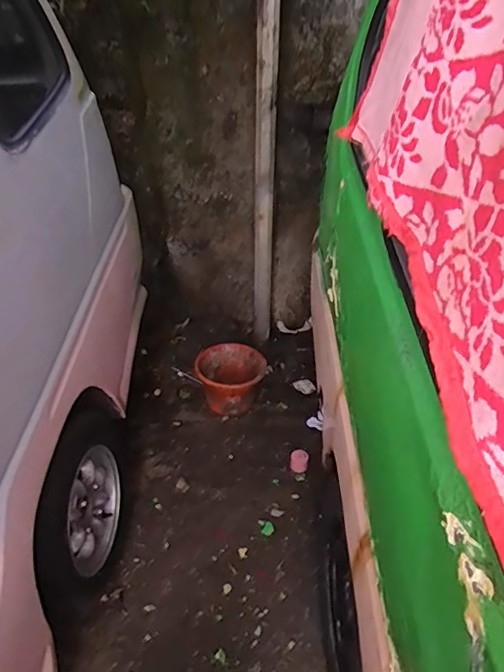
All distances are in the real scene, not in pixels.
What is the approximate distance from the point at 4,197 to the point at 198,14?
101.0 centimetres

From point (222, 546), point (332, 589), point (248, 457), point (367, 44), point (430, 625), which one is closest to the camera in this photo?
point (430, 625)

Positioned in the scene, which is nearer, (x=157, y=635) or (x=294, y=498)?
(x=157, y=635)

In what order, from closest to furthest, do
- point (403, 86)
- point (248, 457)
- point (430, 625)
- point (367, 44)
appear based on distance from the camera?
point (430, 625) < point (403, 86) < point (367, 44) < point (248, 457)

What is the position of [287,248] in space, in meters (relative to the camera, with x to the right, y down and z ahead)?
(0.150, -0.372, 2.059)

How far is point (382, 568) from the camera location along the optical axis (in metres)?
0.660

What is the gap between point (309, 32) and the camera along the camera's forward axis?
1540 millimetres

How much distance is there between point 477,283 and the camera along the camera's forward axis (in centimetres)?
44.8

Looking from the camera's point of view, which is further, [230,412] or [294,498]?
[230,412]

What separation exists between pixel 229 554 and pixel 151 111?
1454 millimetres

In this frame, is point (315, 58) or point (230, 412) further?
point (230, 412)

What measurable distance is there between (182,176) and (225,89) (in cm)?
34.6

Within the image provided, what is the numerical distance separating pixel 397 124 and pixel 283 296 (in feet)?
5.079

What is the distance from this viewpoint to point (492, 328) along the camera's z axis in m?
0.411

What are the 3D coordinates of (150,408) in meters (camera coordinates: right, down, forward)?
(-0.406, 0.291, 1.933)

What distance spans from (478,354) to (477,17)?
36.7cm

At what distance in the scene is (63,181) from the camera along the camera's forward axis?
1.131 m

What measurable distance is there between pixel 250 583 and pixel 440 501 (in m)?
1.097

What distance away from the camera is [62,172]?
1120mm

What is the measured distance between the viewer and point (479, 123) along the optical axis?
0.485 m

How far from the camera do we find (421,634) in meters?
0.514

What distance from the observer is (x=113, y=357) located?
54.75 inches

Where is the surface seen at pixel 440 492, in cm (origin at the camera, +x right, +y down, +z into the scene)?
(18.7, 15.5, 47.9)
